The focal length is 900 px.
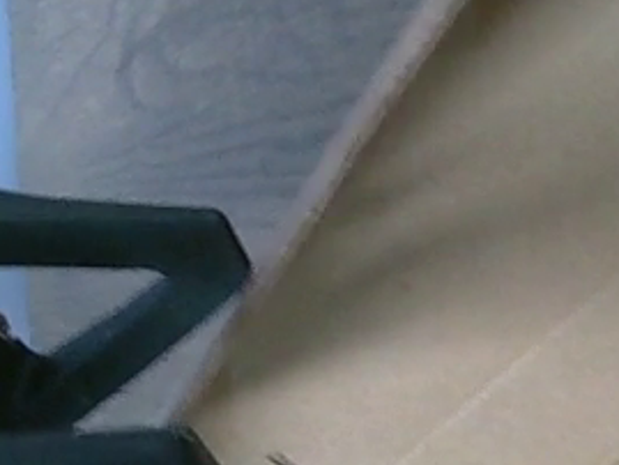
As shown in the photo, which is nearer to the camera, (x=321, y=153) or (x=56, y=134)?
(x=321, y=153)

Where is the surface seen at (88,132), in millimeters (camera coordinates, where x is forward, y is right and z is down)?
(511, -120, -54)

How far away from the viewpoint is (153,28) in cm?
42.7

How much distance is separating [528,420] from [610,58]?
9.3cm

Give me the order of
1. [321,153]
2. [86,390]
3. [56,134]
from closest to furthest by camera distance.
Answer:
[86,390]
[321,153]
[56,134]

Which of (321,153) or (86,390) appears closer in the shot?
(86,390)

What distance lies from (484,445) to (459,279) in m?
0.055

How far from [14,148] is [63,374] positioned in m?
0.553

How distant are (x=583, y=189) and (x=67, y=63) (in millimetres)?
436

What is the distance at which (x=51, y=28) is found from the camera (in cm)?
56.1

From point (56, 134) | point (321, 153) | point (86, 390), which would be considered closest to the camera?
point (86, 390)

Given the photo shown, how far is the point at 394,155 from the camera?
0.158 meters

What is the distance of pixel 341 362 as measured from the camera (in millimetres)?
201

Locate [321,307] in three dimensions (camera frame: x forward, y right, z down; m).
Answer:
(0.190, 0.003, 0.016)

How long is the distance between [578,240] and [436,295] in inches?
1.27

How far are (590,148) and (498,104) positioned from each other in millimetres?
17

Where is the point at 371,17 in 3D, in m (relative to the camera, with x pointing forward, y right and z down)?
(0.278, 0.019, -0.065)

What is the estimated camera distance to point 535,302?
172mm

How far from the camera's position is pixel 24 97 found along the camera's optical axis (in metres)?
0.621

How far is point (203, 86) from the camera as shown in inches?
15.06

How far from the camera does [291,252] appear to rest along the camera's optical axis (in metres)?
0.182

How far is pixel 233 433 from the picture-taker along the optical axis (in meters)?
0.231
